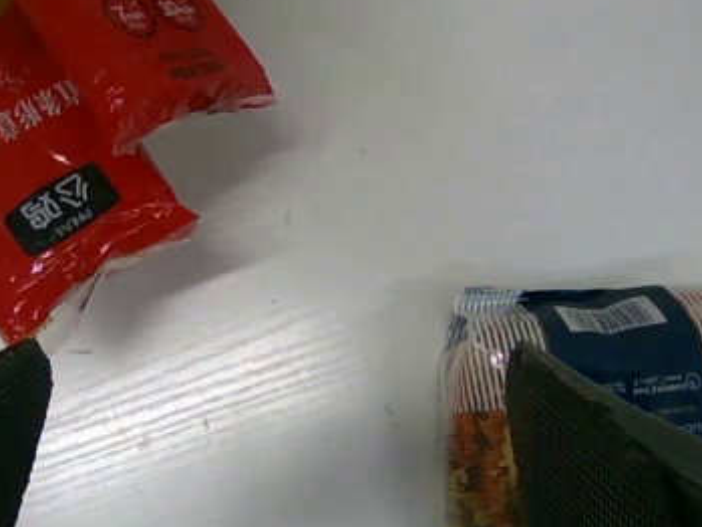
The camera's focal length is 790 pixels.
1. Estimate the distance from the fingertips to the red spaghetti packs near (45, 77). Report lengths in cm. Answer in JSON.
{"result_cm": 19.4}
